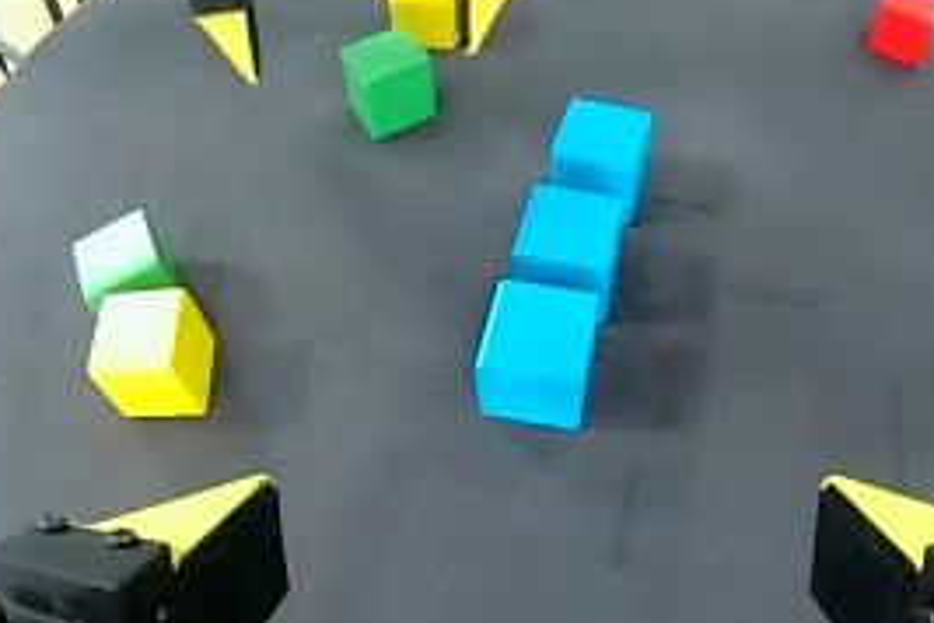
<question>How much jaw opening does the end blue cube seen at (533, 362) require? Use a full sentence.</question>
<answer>The end blue cube seen at (533, 362) is roughly 0.030 m across.</answer>
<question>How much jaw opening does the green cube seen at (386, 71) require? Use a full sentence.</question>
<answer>The green cube seen at (386, 71) is roughly 0.035 m across.</answer>
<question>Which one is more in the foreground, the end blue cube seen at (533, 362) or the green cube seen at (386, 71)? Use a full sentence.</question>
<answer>Of the green cube seen at (386, 71) and the end blue cube seen at (533, 362), the one nearer the lens is the end blue cube.</answer>
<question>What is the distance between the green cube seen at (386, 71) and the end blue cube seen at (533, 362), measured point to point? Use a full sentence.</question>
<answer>The vector from the green cube seen at (386, 71) to the end blue cube seen at (533, 362) has a length of 0.142 m.</answer>
